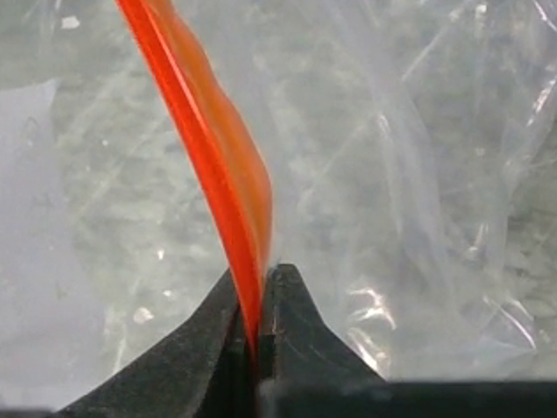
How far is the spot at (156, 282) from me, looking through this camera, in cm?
35.4 cm.
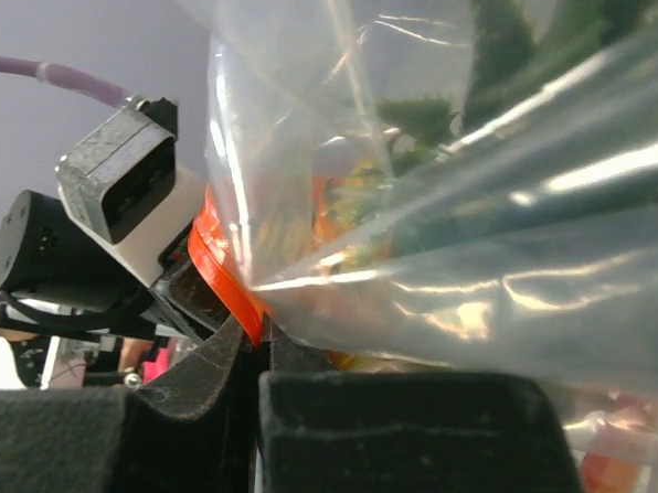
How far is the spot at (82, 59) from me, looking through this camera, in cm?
56.7 cm.
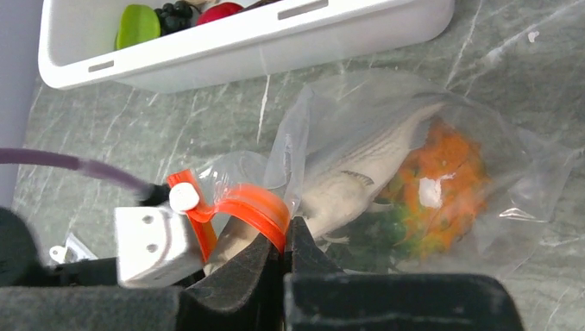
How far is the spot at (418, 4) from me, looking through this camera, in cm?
27.2 cm.
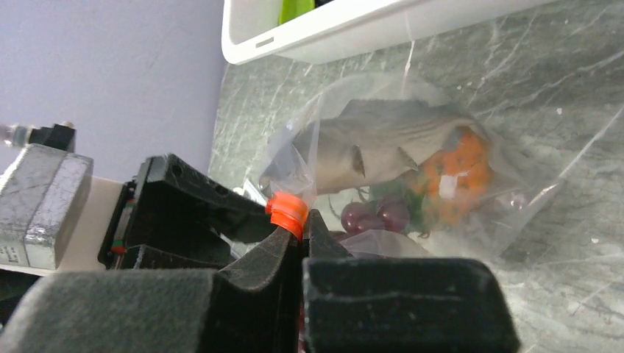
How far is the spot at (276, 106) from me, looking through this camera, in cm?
57.7 cm.
